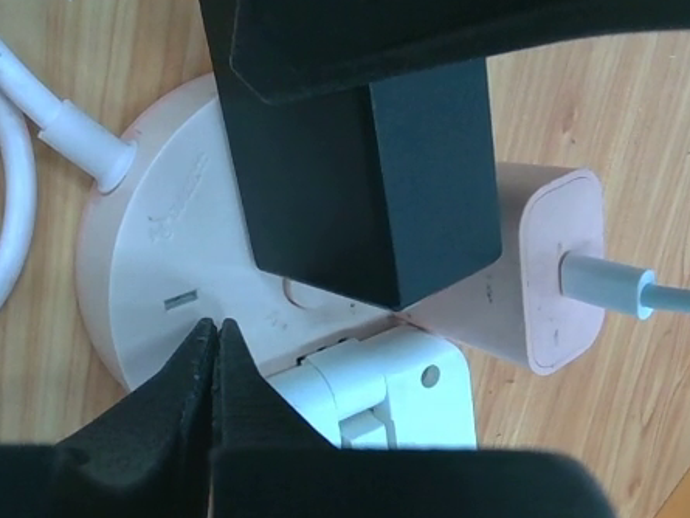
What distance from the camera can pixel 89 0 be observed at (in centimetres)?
14.5

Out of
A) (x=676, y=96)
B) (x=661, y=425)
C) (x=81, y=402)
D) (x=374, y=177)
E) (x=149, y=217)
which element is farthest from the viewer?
(x=661, y=425)

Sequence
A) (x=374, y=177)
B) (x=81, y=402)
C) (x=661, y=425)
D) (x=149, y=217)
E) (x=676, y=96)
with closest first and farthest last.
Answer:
(x=374, y=177)
(x=149, y=217)
(x=81, y=402)
(x=676, y=96)
(x=661, y=425)

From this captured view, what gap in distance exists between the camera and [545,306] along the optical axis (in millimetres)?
146

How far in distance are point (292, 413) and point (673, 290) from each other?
0.267 ft

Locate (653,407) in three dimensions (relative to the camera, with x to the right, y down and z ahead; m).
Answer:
(0.136, 0.066, 0.324)

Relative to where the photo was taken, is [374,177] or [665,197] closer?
[374,177]

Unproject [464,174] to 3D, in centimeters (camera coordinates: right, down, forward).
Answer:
(2.0, -1.5, 12.1)

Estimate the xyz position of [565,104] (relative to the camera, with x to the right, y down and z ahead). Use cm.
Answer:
(7.5, -5.4, 24.4)

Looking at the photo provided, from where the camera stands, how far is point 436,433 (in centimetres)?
17.2

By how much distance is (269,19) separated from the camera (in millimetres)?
102

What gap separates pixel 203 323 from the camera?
136mm

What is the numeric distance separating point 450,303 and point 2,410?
0.366 feet

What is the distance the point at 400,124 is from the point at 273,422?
5.1 centimetres

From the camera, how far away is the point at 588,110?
0.827 ft

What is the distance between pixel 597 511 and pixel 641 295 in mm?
108

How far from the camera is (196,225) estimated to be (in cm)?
14.2

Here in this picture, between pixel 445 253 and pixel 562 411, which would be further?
pixel 562 411

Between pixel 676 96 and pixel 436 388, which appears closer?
pixel 436 388

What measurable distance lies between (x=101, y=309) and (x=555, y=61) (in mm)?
176

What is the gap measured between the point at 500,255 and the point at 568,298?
0.027m

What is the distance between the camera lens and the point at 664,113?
278 millimetres

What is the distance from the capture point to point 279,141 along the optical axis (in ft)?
0.406
